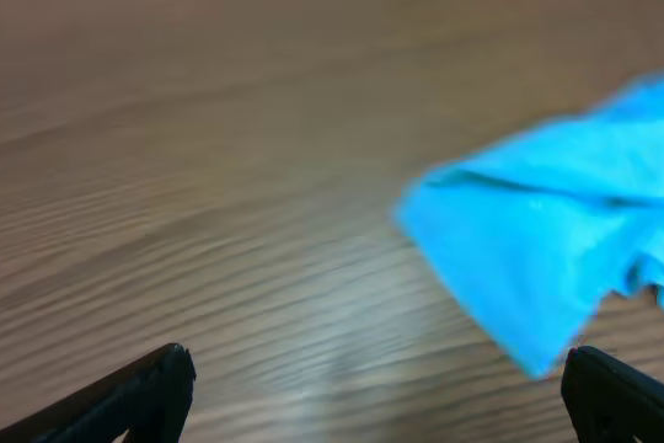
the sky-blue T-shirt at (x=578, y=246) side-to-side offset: 11 cm to the right
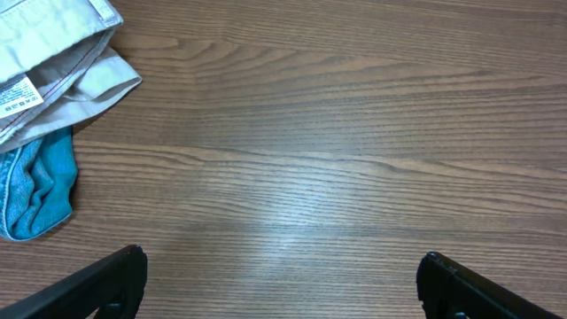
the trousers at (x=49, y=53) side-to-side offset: 18 cm to the left
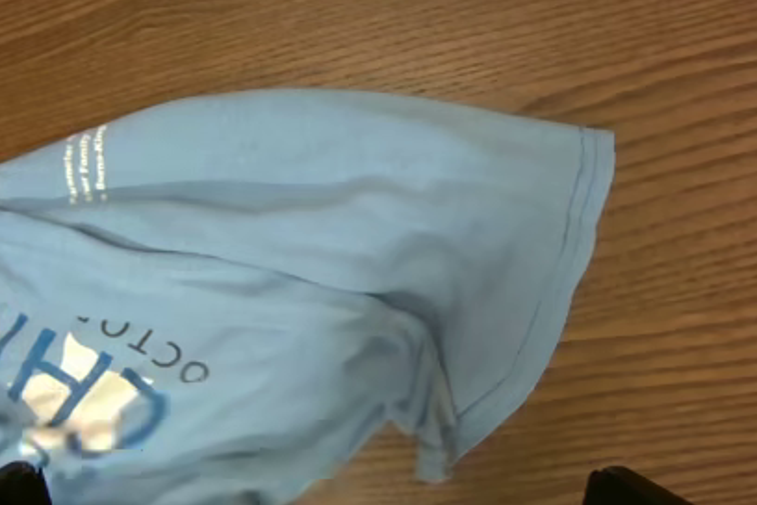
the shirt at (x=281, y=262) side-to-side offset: 2 cm to the left
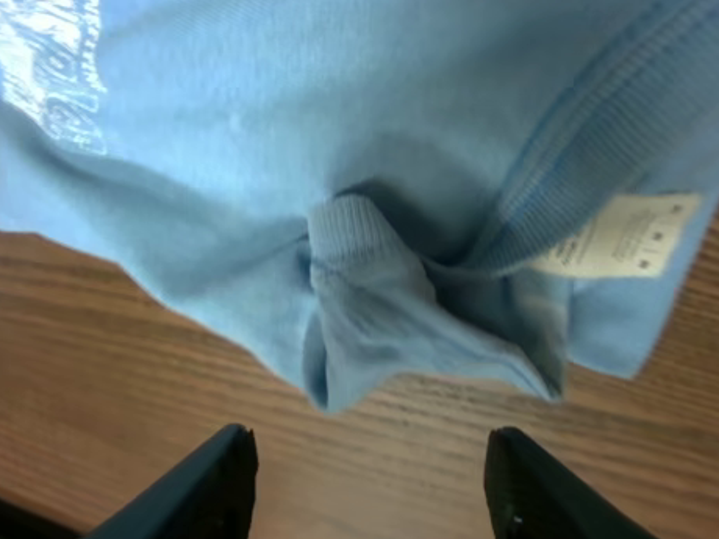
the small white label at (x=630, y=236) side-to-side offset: 7 cm to the right
